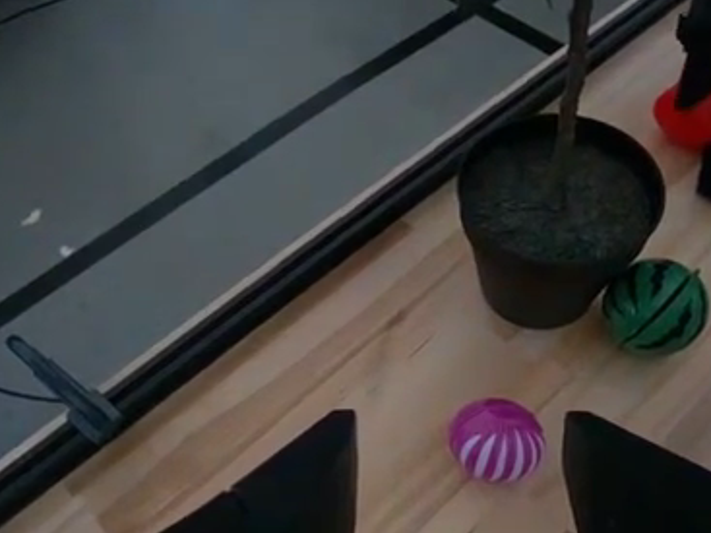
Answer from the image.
To hold on to the dark pot at 539,291 for as long as possible while panning, which way should the camera go, right or left?
A. left
B. right
B. right
Scanning the photo from right to left, which object comes up first: the green striped ball at 655,303 or the purple striped ball at 494,427?
A. the purple striped ball
B. the green striped ball
B. the green striped ball
To push the purple striped ball at 494,427 toward the green striped ball at 655,303, which side of the purple striped ball at 494,427 does my hand go on, right or left, from the camera's view?
A. right
B. left
B. left
Which way should the camera pan to push the dark pot at 539,291 further from the centre of the view, left or right?
A. left
B. right
A. left
